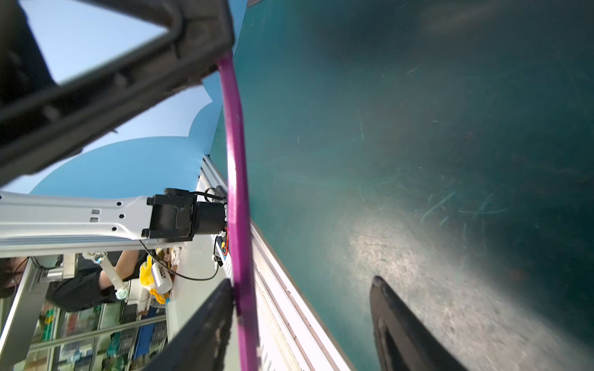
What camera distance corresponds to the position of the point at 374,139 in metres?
0.210

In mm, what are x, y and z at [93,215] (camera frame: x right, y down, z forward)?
(-297, 58, 302)

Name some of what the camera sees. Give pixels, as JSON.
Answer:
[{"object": "slim purple plastic toothbrush", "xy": [236, 160]}]

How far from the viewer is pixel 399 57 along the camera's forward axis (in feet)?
0.660

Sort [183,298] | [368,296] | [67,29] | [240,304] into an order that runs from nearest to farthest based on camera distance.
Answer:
[240,304] → [368,296] → [67,29] → [183,298]

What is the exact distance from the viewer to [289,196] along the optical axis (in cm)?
30.4

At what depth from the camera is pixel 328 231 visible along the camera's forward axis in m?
0.239

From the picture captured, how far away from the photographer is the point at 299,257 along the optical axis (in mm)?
269

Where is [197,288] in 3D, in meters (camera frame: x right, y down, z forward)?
(-0.264, 0.283, 0.548)

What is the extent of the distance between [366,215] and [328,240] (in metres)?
0.055

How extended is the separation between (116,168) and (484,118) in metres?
0.763

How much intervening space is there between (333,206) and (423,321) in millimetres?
120

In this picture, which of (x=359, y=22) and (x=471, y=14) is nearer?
(x=471, y=14)

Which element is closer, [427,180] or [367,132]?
[427,180]

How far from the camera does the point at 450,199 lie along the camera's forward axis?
15.4cm

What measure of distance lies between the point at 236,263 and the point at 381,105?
0.192 m

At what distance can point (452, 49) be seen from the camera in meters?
0.167

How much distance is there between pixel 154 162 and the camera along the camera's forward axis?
2.009ft
